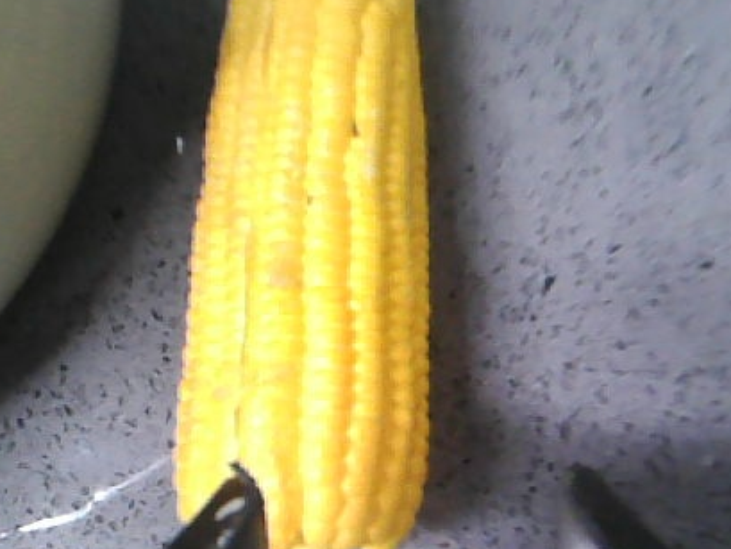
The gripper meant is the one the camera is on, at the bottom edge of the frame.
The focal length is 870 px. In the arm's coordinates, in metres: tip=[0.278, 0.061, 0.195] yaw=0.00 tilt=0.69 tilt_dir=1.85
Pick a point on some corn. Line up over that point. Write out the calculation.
Corn: pixel (302, 390)
Spot straight below the gripper: (494, 543)
Error right in the picture ≈ -0.028 m
Error up in the picture ≈ 0.028 m
Picture right, in the arm's axes = (cos(yaw), sin(yaw)) = (cos(0.00), sin(0.00)) = (1.000, 0.000)
Picture up, in the arm's axes = (-sin(yaw), cos(yaw)) = (0.000, 1.000)
Move = error right × picture right + error up × picture up = -0.028 × (1.000, 0.000) + 0.028 × (0.000, 1.000) = (-0.028, 0.028) m
New position = tip + move = (0.278, 0.061) + (-0.028, 0.028) = (0.250, 0.089) m
Length of the move = √((-0.028)² + 0.028²) = 0.040 m
Already lined up (within 0.02 m)? 0.040 ≥ 0.02, so no
